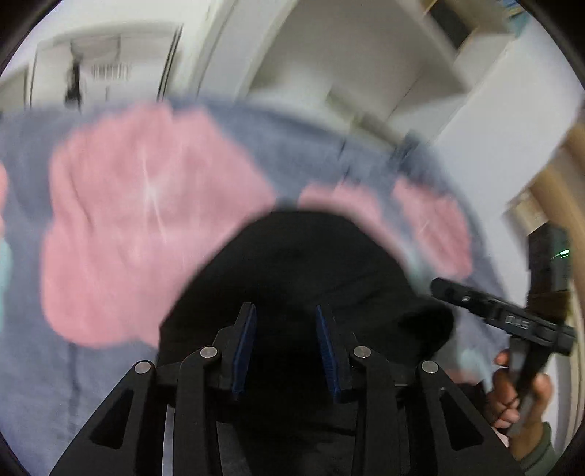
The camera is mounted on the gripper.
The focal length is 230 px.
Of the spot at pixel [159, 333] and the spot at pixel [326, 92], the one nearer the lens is the spot at pixel [159, 333].
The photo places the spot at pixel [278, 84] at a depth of 18.2 inches.
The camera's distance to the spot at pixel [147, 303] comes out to 5.5 inches.
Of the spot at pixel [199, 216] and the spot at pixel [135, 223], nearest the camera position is the spot at pixel [135, 223].
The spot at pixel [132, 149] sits 6.9 inches from the camera.
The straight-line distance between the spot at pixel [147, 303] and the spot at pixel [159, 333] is 1.0 inches.
